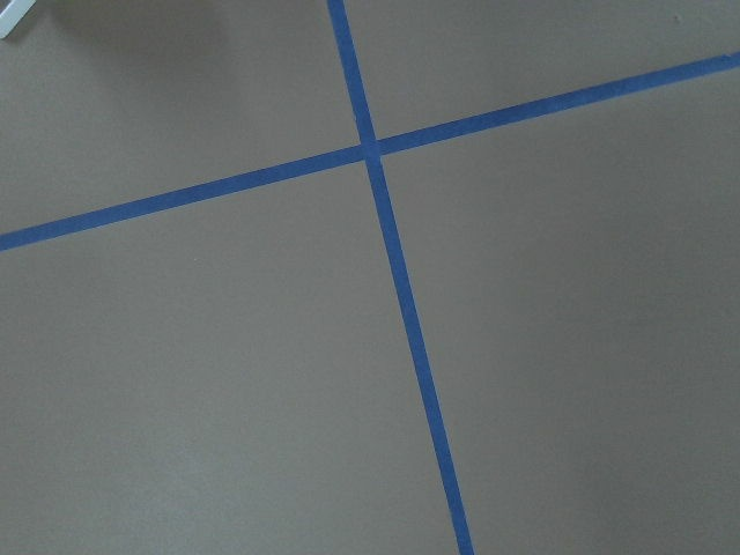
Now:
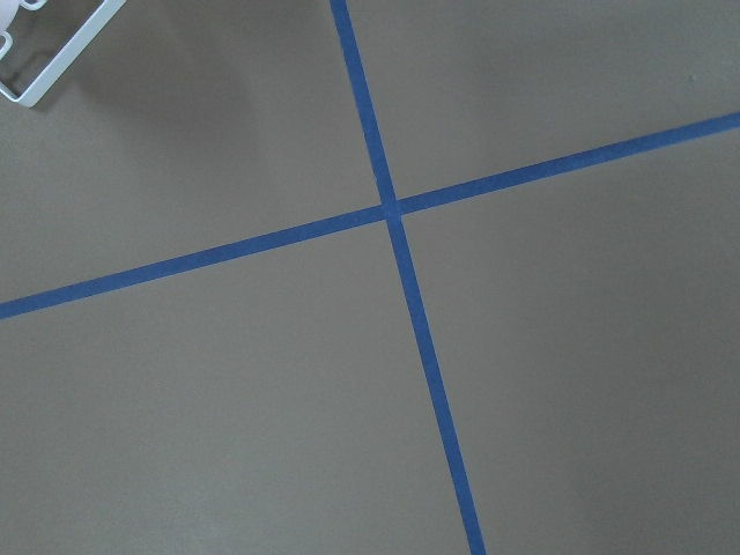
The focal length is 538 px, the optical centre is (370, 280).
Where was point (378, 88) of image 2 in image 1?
[358, 24]
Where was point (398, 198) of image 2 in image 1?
[377, 138]
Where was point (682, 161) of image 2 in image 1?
[663, 105]
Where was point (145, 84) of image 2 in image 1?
[119, 16]
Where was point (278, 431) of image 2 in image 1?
[257, 369]
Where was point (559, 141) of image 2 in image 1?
[540, 82]
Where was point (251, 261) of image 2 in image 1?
[230, 201]
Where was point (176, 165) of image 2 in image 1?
[152, 101]
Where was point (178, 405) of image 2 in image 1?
[159, 343]
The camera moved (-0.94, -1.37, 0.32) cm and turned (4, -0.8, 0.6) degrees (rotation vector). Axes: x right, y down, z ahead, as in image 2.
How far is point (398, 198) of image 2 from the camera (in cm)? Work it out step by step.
In image 1: (377, 138)
Lens distortion: small
Corrected for the turn = (377, 138) rotated by (-4, 0.8, -0.6) degrees = (383, 177)
Shift in y = 177 − 198 = -21 px
Pixels from centre = 177 − 280 = -103 px
Depth = (focal length × move down − pixels from centre × move ahead) / shift = (538 × (-1.37) − (-103) × 0.32) / (-21) = (-737.06 − (-32.96)) / (-21) = -704.1 / (-21) = 33.5 cm
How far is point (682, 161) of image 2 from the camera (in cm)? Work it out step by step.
In image 1: (663, 105)
Lens distortion: small
Corrected for the turn = (663, 105) rotated by (-4, 0.8, -0.6) degrees = (665, 141)
Shift in y = 141 − 161 = -20 px
Pixels from centre = 141 − 280 = -139 px
Depth = (focal length × move down − pixels from centre × move ahead) / shift = (538 × (-1.37) − (-139) × 0.32) / (-20) = (-737.06 − (-44.48)) / (-20) = -692.58 / (-20) = 34.6 cm
